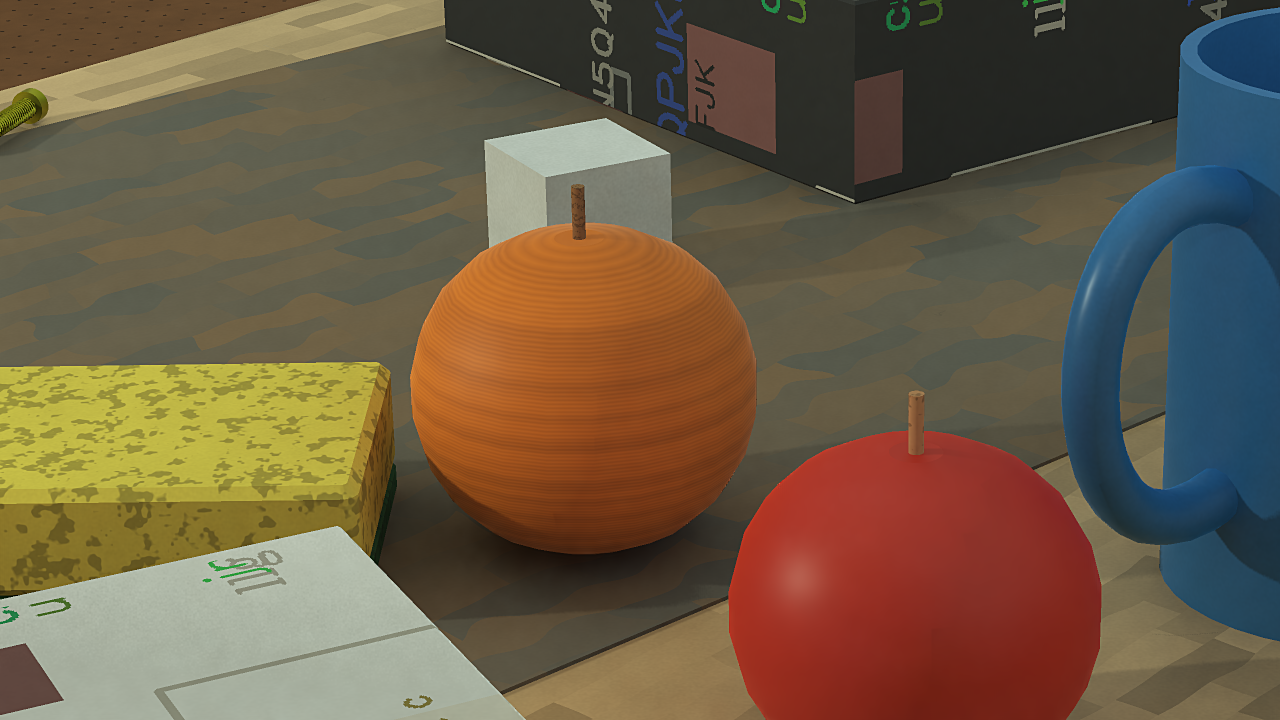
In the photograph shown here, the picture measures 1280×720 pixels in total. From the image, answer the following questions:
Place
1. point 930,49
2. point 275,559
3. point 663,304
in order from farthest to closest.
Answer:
point 930,49 → point 663,304 → point 275,559

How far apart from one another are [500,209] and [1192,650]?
237mm

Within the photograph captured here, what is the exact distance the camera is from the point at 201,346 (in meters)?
0.702

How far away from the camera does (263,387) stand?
0.606 m

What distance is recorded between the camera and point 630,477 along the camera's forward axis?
1.856 ft

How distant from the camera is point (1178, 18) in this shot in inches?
32.64

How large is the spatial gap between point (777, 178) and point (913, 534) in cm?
32.7

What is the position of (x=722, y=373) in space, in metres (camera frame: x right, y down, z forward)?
(0.015, 0.002, 0.573)

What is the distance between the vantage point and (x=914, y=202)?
30.77 inches

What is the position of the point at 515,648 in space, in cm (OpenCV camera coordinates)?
(-2.2, 5.2, 56.0)

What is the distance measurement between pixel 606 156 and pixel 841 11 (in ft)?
0.275

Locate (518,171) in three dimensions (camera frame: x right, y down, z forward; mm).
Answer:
(-28, -44, 718)

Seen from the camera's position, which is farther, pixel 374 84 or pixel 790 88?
pixel 374 84

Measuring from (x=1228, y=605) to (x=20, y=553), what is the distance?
21.9 cm

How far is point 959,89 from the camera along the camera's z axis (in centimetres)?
79.0

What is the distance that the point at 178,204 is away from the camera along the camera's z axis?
79.4 centimetres

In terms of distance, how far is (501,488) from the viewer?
570 millimetres

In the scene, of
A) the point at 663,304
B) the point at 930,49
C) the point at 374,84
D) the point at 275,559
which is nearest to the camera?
the point at 275,559

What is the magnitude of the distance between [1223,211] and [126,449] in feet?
0.674

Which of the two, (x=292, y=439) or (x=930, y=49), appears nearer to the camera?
(x=292, y=439)

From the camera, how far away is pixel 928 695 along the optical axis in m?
0.481

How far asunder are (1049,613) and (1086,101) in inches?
13.90

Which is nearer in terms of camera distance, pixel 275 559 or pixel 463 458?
pixel 275 559
